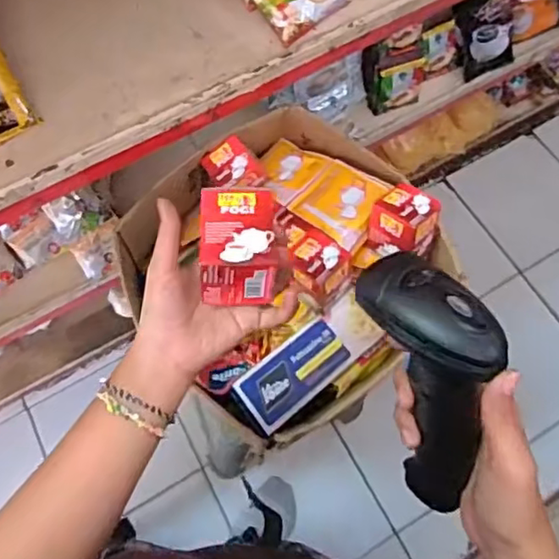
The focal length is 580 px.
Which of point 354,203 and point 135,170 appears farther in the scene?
point 135,170

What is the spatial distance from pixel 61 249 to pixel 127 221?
349mm

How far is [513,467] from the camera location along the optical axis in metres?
0.375

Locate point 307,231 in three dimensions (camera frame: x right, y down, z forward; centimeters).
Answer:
(3.1, -6.3, 71.0)

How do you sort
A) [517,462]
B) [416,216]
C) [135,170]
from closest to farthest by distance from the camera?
[517,462], [416,216], [135,170]

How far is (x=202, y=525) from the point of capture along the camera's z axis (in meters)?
1.384

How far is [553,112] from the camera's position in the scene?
5.557 feet

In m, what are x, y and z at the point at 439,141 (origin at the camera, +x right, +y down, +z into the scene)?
(0.399, -0.361, 1.482)

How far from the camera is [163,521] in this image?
4.517 ft

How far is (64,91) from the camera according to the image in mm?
615

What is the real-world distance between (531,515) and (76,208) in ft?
2.328

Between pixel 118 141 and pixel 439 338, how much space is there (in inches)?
15.86

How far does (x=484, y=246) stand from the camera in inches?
62.62

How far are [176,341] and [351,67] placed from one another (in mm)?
717

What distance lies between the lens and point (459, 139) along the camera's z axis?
1533 mm

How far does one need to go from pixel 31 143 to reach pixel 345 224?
0.375m

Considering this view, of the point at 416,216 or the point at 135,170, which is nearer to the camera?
the point at 416,216

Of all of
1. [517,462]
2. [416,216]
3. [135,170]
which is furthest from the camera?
[135,170]

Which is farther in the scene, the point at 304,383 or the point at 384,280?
the point at 304,383

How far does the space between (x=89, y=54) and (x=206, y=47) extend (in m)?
0.140

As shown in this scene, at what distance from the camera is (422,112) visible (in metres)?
1.134

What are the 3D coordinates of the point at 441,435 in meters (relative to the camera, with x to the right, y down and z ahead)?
(0.104, 0.096, 0.431)

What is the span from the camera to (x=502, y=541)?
15.62 inches
